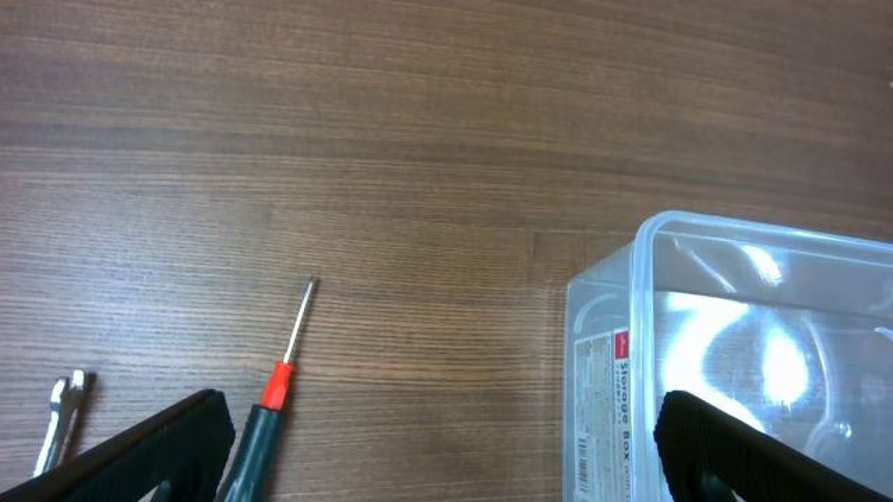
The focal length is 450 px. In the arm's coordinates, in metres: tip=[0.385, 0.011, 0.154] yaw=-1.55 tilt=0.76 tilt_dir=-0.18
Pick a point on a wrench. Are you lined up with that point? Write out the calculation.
Wrench: pixel (57, 417)
Spot straight below the gripper: (388, 393)
Error right in the image ≈ -0.159 m
Error up in the image ≈ -0.013 m
Image right, in the arm's axes = (cos(yaw), sin(yaw)) = (cos(-1.55), sin(-1.55)) = (0.021, -1.000)
Image up, in the arm's axes = (-sin(yaw), cos(yaw)) = (1.000, 0.021)
Move = error right * image right + error up * image up = -0.159 * (0.021, -1.000) + (-0.013) * (1.000, 0.021) = (-0.016, 0.159) m
New position = tip + move = (0.385, 0.011) + (-0.016, 0.159) = (0.369, 0.170) m
Length of the move = sqrt((-0.016)^2 + 0.159^2) = 0.160 m
Lined up (within 0.02 m)? 0.160 >= 0.02, so no
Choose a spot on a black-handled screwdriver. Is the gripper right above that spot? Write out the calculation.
Black-handled screwdriver: pixel (265, 417)
Spot straight below the gripper: (388, 393)
Error right in the image ≈ -0.061 m
Error up in the image ≈ -0.012 m
Image right, in the arm's axes = (cos(yaw), sin(yaw)) = (cos(-1.55), sin(-1.55)) = (0.021, -1.000)
Image up, in the arm's axes = (-sin(yaw), cos(yaw)) = (1.000, 0.021)
Move = error right * image right + error up * image up = -0.061 * (0.021, -1.000) + (-0.012) * (1.000, 0.021) = (-0.013, 0.061) m
New position = tip + move = (0.385, 0.011) + (-0.013, 0.061) = (0.372, 0.072) m
Length of the move = sqrt((-0.013)^2 + 0.061^2) = 0.062 m
Lined up (within 0.02 m)? 0.062 >= 0.02, so no
